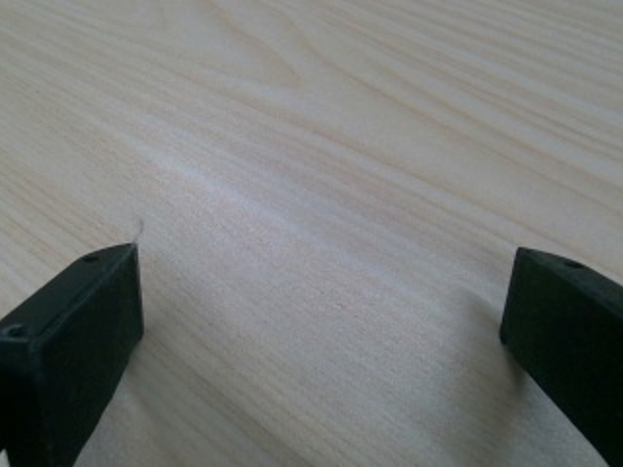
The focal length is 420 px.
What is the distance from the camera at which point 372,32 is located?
6.14 inches

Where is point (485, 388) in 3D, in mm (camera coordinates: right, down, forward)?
(39, 35, 99)

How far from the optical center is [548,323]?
78mm

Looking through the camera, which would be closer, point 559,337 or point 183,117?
point 559,337

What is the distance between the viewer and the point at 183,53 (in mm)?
145

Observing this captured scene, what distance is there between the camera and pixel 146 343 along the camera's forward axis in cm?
9.8

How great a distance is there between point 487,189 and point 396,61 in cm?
5.7

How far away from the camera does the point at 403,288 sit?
4.29 inches

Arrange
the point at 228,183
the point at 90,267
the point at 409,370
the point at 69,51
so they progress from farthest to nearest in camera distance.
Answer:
the point at 69,51 > the point at 228,183 > the point at 409,370 > the point at 90,267

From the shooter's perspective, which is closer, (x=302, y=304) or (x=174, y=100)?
(x=302, y=304)

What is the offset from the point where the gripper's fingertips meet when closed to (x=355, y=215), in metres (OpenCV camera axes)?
(0.012, -0.012, 0.006)

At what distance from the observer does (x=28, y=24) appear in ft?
0.488

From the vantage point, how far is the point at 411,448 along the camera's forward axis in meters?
0.091

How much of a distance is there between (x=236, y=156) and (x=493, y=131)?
0.080 m

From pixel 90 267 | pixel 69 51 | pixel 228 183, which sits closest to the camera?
pixel 90 267

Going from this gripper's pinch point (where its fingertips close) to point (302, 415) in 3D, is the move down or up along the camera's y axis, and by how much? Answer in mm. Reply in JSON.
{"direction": "down", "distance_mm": 34}

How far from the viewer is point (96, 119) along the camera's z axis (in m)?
0.129

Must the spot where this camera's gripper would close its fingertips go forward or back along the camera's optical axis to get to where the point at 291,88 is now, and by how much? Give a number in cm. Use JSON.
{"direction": "forward", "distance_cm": 2.7}

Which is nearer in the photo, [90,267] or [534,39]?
[90,267]

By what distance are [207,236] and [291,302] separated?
2.9 cm

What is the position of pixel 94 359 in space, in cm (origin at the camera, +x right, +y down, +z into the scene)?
(-3.5, 2.0, 6.6)

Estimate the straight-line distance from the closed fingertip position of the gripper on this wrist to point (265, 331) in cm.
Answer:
2.4

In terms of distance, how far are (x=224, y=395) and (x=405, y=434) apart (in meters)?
0.040

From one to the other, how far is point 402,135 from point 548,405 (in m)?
0.081

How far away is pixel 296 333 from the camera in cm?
10.2

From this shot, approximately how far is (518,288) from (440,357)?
0.085 feet

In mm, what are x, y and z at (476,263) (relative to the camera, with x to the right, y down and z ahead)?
(43, 8, 114)
